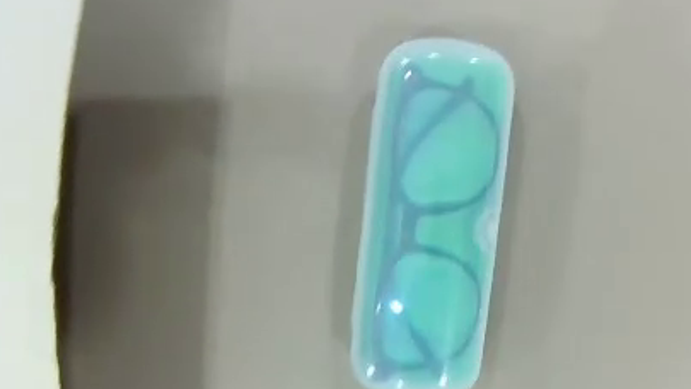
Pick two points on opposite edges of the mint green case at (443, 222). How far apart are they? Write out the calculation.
True size ≈ 6.1 cm
Edge pixels: (363, 213), (497, 228)
Size in the image = √((497 − 363)² + (228 − 213)²) = 135 px
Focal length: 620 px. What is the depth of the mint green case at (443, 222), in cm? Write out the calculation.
Distance = focal length × true size / size in the image = 620 × 6.1 / 135 = 28.0 cm
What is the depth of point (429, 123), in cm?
26.5
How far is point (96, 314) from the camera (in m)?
0.312
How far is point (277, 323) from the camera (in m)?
0.304
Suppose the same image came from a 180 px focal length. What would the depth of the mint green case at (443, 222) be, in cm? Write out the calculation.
Distance = focal length × true size / size in the image = 180 × 6.1 / 135 = 8.1 cm
